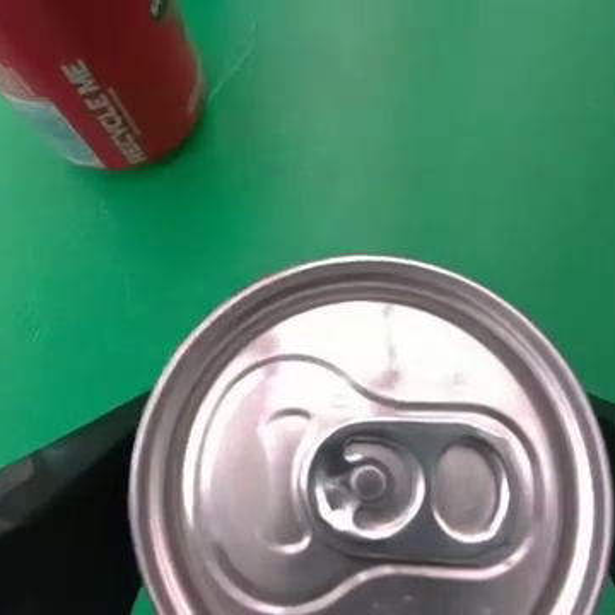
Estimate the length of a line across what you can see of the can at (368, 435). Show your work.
True span ≈ 5.3 cm
Endpoints: (137, 435), (600, 435)
Span in the image = 600 - 137 = 463 px
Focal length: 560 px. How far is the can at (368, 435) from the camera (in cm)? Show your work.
Depth = focal length * true span / span in the image = 560 * 5.3 / 463 = 6.4 cm
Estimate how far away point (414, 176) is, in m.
0.202
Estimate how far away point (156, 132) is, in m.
0.189
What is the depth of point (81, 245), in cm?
20.0
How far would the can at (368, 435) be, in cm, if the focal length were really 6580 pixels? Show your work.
Depth = focal length * true span / span in the image = 6580 * 5.3 / 463 = 75.3 cm
